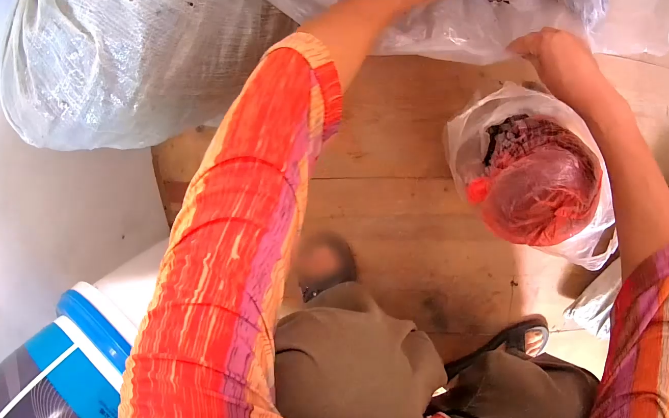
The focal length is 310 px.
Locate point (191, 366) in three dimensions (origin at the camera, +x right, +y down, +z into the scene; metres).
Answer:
(-0.070, 0.073, 0.124)

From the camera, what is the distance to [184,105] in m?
0.284

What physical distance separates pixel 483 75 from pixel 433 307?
16.39 inches

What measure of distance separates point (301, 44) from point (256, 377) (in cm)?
21.7

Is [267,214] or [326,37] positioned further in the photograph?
[326,37]

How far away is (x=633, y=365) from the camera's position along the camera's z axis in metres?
0.129

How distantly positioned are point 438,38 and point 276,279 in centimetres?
32.2

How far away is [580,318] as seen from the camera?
0.395 metres

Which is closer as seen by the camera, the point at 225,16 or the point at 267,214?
the point at 267,214

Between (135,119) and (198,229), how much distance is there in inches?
6.38

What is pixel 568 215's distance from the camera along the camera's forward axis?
245 mm

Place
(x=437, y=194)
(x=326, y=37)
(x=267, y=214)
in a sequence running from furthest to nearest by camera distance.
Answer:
(x=437, y=194) > (x=326, y=37) > (x=267, y=214)

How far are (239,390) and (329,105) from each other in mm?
196

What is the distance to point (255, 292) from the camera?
0.163 meters

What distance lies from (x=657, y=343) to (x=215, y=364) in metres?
0.301

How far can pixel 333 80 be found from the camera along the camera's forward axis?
21.8 centimetres

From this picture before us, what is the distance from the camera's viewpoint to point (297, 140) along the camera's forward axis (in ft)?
0.668

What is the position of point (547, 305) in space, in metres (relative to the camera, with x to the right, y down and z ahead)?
(0.396, 0.187, 0.471)

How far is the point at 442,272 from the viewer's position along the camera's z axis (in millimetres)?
519

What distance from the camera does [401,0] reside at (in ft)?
0.843

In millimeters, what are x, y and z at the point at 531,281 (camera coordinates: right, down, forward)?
(346, 133, 466)

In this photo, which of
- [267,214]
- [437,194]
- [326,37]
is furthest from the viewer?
[437,194]
